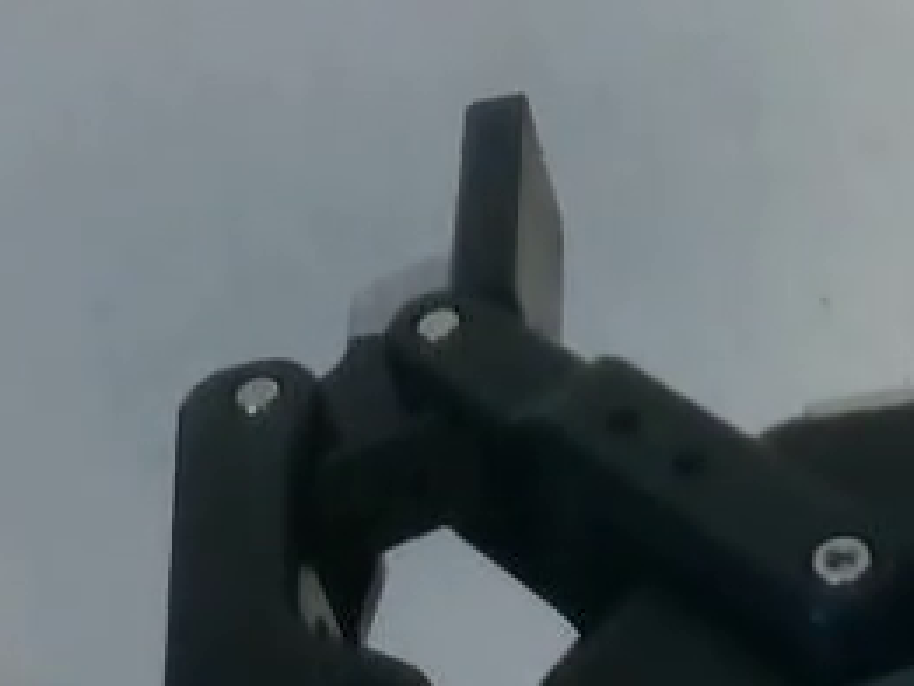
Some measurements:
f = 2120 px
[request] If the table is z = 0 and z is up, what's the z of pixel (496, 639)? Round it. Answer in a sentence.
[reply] It's 0 inches up.
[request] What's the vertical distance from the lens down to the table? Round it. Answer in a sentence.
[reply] It's 15 inches up.
